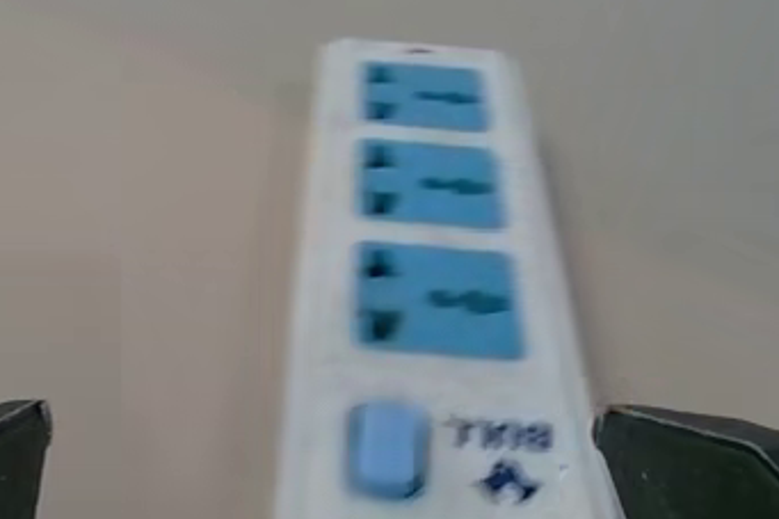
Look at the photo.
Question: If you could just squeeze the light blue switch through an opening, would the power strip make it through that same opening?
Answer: no

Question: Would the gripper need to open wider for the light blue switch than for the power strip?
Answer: no

